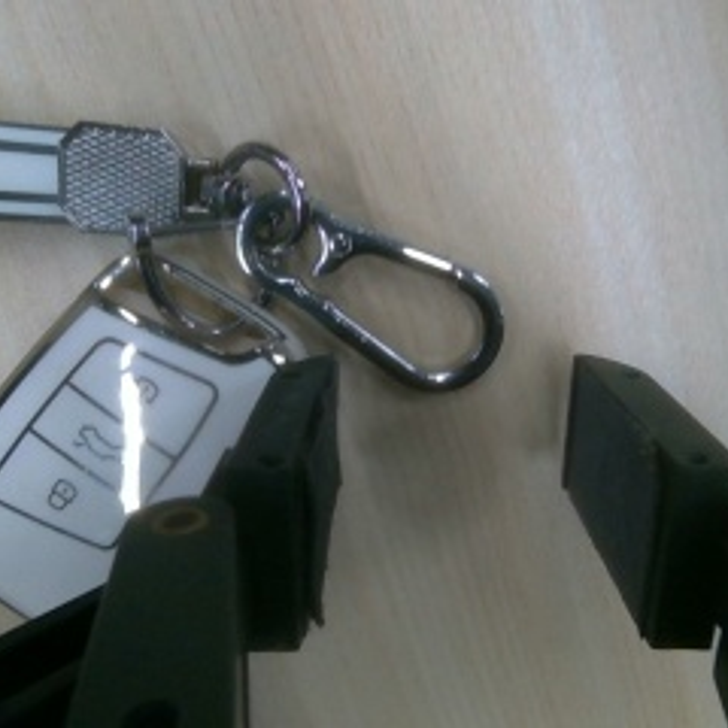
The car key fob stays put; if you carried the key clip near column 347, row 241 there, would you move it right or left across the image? Left.
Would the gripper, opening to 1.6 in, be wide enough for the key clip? Yes.
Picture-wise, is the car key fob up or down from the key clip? Down.
